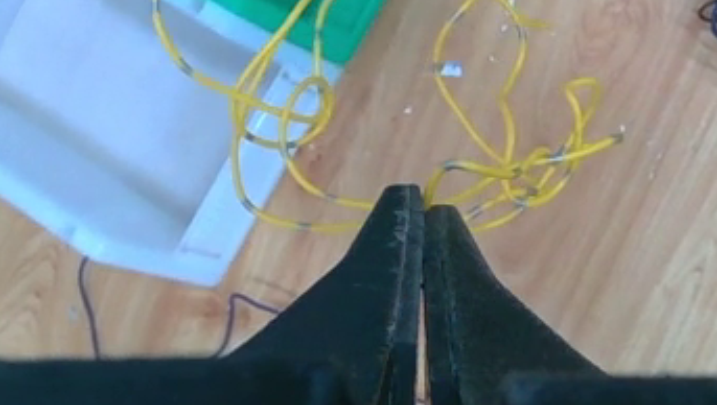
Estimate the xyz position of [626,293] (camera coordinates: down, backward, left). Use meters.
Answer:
(0.043, -0.427, -0.127)

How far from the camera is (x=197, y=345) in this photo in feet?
1.56

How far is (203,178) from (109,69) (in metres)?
0.07

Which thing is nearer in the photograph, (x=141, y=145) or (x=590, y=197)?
(x=590, y=197)

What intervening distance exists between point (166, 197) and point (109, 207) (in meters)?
0.05

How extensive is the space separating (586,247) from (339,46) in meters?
0.15

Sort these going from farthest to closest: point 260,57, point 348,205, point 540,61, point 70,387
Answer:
point 348,205 > point 540,61 > point 260,57 > point 70,387

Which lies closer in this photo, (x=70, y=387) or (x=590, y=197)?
(x=70, y=387)

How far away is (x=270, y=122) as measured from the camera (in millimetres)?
412

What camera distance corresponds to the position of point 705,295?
0.42 m

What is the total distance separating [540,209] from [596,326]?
0.202ft

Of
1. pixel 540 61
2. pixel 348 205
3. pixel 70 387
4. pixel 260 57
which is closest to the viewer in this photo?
pixel 70 387

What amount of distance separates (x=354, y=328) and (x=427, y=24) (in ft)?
1.17

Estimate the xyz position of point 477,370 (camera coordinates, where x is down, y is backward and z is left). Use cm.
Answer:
(1.4, -7.8, -1.0)

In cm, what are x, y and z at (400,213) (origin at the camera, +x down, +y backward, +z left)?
(0.1, -13.6, -0.6)

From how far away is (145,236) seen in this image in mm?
414

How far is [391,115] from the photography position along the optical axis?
0.44 metres

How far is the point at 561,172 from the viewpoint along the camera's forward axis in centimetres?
42.7

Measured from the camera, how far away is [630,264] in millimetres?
424

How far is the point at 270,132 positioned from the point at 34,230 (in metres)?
0.15

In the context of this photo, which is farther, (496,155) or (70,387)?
(496,155)

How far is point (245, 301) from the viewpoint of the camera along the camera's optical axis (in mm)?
463

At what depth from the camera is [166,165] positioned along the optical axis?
0.47 meters
